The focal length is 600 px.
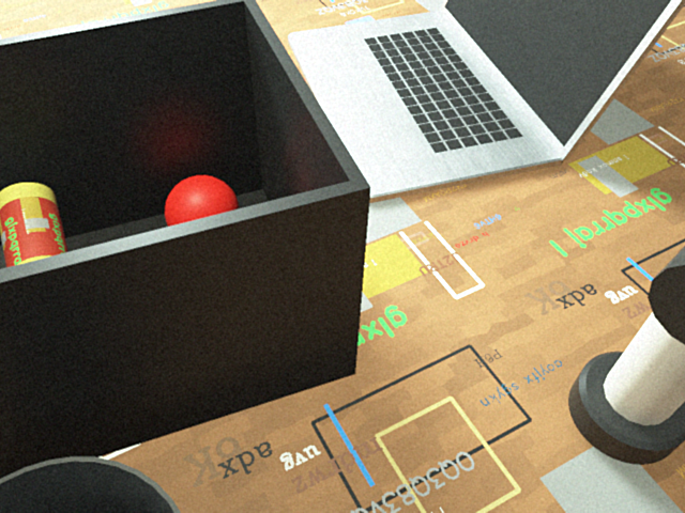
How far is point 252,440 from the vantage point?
48.3 centimetres

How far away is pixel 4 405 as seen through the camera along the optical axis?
37.9 centimetres

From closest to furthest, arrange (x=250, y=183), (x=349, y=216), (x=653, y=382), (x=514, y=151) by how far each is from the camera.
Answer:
(x=349, y=216) < (x=653, y=382) < (x=250, y=183) < (x=514, y=151)

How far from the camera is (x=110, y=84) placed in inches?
20.25

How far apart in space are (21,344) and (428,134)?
0.52 metres

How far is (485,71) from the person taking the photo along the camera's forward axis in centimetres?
81.7

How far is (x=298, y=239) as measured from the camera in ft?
1.21

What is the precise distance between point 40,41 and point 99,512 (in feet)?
1.20

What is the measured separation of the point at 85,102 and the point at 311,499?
38.3 centimetres

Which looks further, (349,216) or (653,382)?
(653,382)

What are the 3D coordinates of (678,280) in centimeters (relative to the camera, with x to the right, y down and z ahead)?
(19.3, 1.4, 35.9)

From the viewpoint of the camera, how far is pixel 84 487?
0.40m

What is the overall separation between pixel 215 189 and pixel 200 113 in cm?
7.4

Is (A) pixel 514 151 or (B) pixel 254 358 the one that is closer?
(B) pixel 254 358

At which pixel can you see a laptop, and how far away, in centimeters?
[475, 84], 79.6 centimeters

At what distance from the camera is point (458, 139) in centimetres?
72.1

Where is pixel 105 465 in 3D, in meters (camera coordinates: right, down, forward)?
(-0.149, 0.132, 0.372)

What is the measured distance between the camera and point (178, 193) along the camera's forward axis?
566mm
